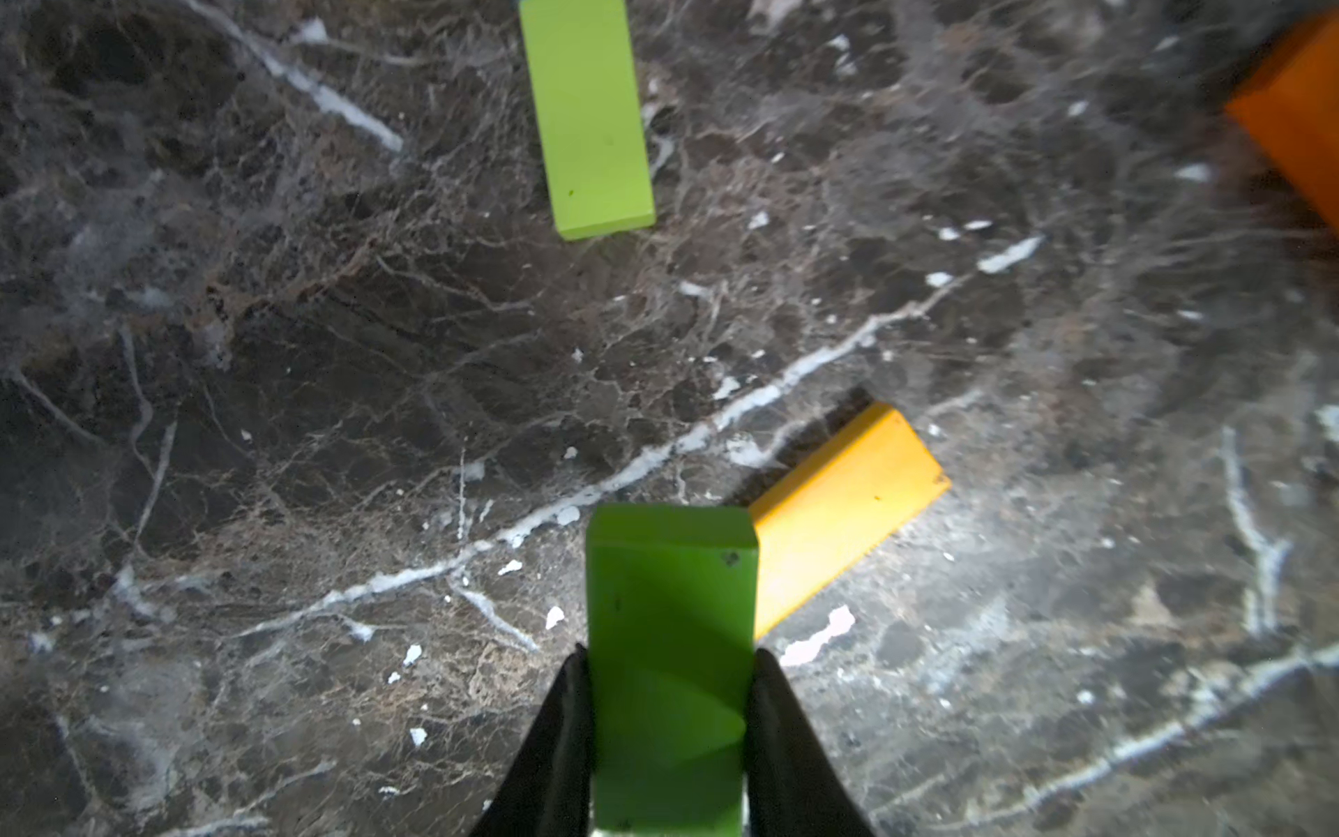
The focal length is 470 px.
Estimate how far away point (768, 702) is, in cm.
7.7
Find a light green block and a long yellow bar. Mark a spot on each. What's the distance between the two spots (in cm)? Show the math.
Light green block: at (579, 42), depth ~ 13.2 cm
Long yellow bar: at (872, 478), depth ~ 14.3 cm
Offset across the image ~ 14.6 cm
Depth offset = 14.3 - 13.2 = 1.1 cm
Total distance = sqrt(offset across the image**2 + depth offset**2) = sqrt(14.6**2 + 1.1**2) = 14.6 cm
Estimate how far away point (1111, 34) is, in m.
0.140
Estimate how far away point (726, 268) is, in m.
0.152
